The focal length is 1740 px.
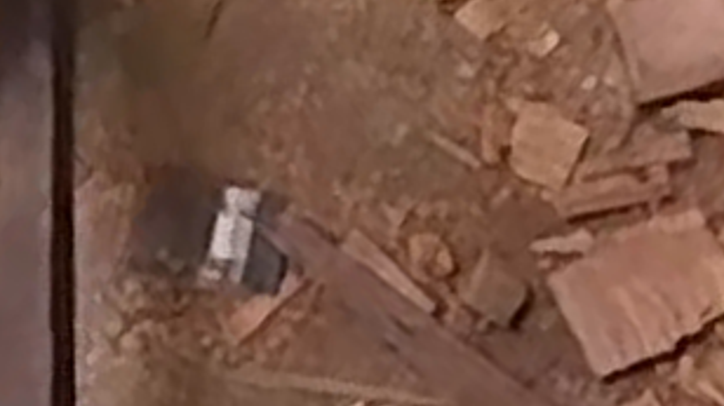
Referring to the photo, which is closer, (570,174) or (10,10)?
(10,10)

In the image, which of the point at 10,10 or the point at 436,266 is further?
the point at 436,266

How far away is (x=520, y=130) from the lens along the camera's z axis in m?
0.601

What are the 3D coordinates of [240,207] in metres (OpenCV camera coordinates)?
(-0.041, 0.001, 0.597)

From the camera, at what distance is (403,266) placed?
589 millimetres

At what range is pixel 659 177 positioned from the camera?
590 millimetres

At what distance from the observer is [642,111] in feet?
1.963

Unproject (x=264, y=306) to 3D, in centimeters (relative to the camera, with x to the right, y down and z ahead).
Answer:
(-3.2, 3.4, 59.0)

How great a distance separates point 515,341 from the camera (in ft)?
1.898

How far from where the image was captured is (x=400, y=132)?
0.603 m

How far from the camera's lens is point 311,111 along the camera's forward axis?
60.9 cm

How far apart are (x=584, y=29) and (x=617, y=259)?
0.087m

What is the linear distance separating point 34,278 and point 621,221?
198 mm

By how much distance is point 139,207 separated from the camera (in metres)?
0.599

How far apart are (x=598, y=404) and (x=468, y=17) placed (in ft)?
0.477

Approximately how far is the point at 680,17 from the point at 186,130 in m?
0.176

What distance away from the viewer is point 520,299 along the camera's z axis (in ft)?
1.907

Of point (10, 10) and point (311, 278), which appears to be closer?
point (10, 10)

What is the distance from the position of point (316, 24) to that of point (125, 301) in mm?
118

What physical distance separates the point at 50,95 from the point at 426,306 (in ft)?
0.465

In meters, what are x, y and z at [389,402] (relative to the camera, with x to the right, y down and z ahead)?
(0.009, 0.065, 0.575)
